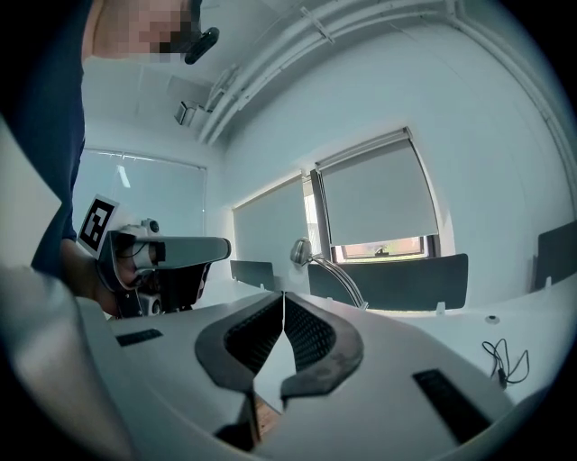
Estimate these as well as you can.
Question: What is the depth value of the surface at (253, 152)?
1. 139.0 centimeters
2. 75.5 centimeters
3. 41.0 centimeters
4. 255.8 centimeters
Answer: 1. 139.0 centimeters

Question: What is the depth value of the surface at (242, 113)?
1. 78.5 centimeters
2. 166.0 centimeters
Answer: 2. 166.0 centimeters

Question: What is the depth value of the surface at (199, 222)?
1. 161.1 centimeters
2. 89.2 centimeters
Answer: 1. 161.1 centimeters

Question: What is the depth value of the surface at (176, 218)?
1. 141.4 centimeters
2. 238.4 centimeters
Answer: 1. 141.4 centimeters

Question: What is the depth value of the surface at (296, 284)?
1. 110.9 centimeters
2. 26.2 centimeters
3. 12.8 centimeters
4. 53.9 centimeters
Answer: 1. 110.9 centimeters

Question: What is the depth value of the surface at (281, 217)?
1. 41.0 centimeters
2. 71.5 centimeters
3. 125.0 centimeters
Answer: 3. 125.0 centimeters

